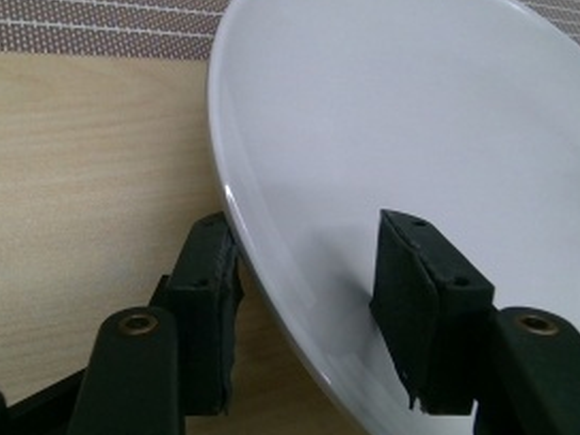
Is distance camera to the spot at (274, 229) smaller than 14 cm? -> Yes
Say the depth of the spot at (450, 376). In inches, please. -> 3.0 in
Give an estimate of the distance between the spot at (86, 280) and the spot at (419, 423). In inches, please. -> 3.4 in
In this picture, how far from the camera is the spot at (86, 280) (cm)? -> 11.8 cm
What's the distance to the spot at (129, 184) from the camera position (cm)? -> 13.6 cm
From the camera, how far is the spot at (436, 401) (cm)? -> 7.7 cm
